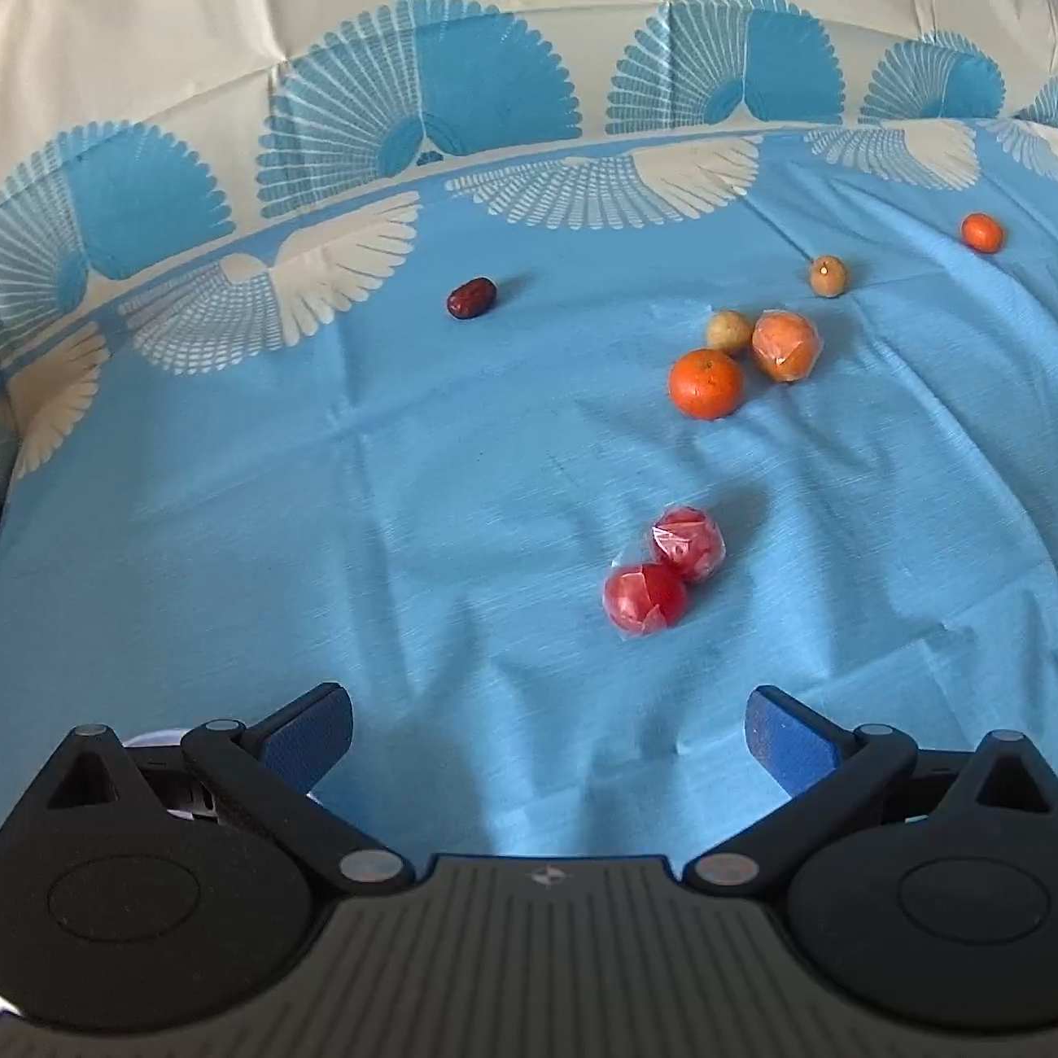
If I tell someone standing where the camera is to look right of the red fruit located at (644, 596) to find the dark fruit located at (473, 299), is that correct advice?

no

Counting pixel rows from the top of the image, which of the red fruit located at (644, 596) or the dark fruit located at (473, 299) has the lower row index?

the dark fruit

If a robot asked for the leftmost of the red fruit located at (644, 596) and the dark fruit located at (473, 299) picked the red fruit located at (644, 596), did it make a mistake?

yes

